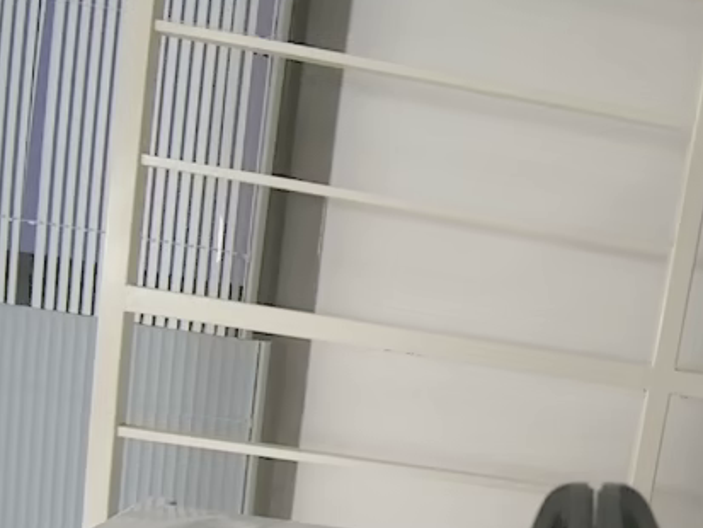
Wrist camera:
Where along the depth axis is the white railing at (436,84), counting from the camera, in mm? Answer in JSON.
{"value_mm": 1239}

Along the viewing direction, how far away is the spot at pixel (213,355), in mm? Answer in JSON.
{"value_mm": 1281}

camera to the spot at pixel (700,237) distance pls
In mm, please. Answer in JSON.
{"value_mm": 1121}

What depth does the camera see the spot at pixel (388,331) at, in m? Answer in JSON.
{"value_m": 1.177}

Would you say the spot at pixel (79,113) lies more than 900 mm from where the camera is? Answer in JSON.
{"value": true}

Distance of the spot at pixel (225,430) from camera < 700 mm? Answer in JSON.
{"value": false}

